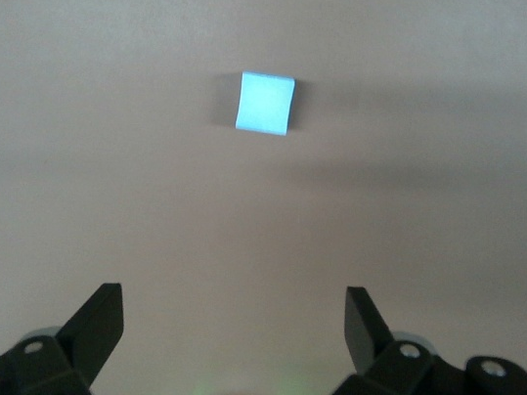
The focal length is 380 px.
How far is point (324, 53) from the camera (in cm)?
45.8
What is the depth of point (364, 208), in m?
0.510
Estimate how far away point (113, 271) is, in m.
0.551
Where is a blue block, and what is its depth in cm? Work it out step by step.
Position in the image: (265, 94)
Opposite edges: (261, 131), (269, 75)
Size in pixels = sqrt((269 - 261)^2 + (131 - 75)^2) = 57 px
Actual size ≈ 6.2 cm
Distance from the camera = focal length * actual size / size in pixels = 380 * 6.2 / 57 = 41.3 cm
